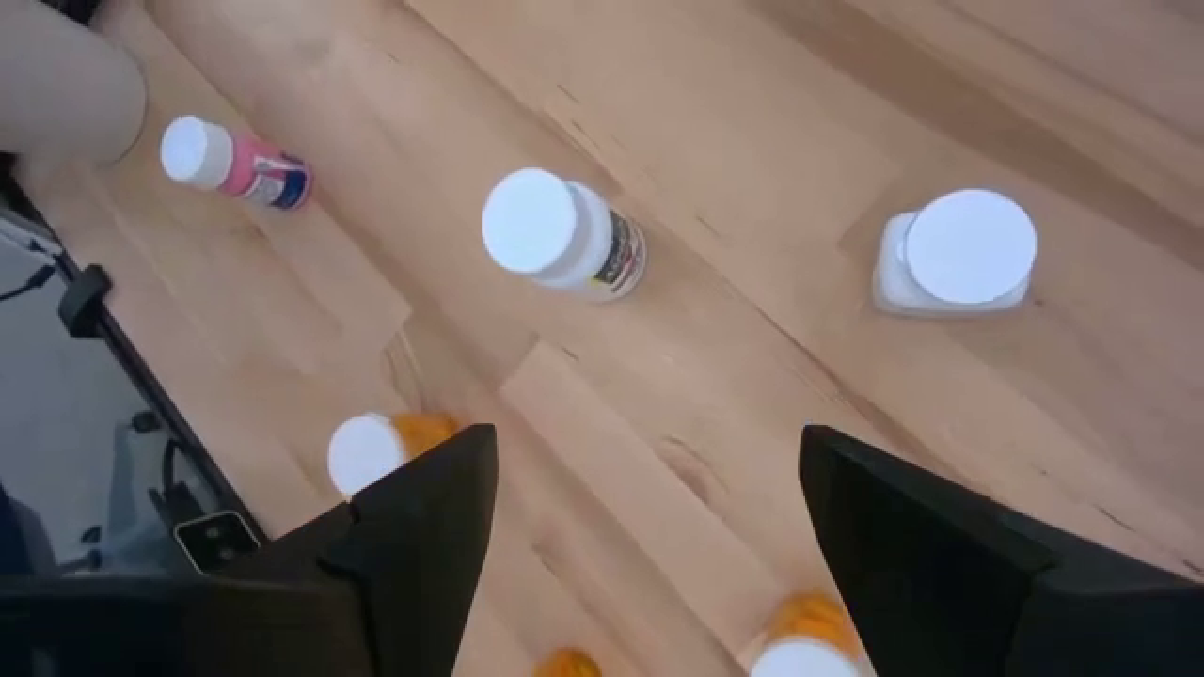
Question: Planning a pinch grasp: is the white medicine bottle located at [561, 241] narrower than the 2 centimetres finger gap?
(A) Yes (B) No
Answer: (B) No

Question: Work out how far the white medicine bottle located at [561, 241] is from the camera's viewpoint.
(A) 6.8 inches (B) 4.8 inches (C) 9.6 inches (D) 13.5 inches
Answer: (C) 9.6 inches

